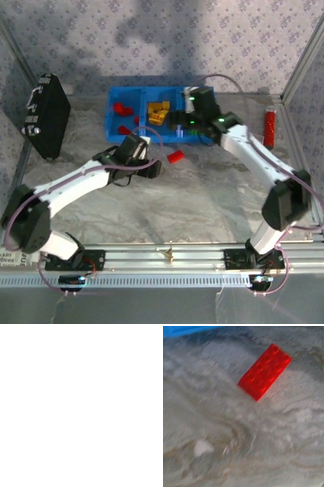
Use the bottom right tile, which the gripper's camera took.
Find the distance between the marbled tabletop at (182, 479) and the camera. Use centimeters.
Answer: I'd say 20.5 centimeters.
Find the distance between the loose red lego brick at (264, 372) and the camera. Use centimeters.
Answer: I'd say 21.8 centimeters.
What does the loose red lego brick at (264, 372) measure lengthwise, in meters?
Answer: It comes to about 0.065 meters.
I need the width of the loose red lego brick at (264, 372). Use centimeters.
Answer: Roughly 3.1 centimeters.
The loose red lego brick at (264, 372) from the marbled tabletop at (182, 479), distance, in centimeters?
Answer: Around 15.1 centimeters.
